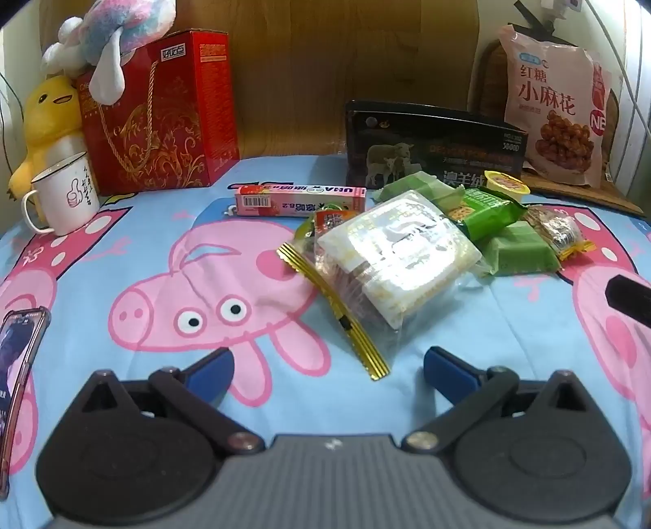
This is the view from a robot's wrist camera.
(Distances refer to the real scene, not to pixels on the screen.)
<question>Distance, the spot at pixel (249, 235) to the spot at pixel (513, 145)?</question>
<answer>Somewhere around 28.0 cm.</answer>
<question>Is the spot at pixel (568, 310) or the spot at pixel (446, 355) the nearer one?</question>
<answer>The spot at pixel (446, 355), it seems.</answer>
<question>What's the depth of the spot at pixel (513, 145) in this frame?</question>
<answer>Looks like 25.6 cm.</answer>
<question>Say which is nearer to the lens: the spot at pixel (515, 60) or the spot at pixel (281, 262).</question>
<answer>The spot at pixel (281, 262) is in front.</answer>
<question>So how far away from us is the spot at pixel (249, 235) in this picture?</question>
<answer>Roughly 23.6 cm from the viewpoint.</answer>
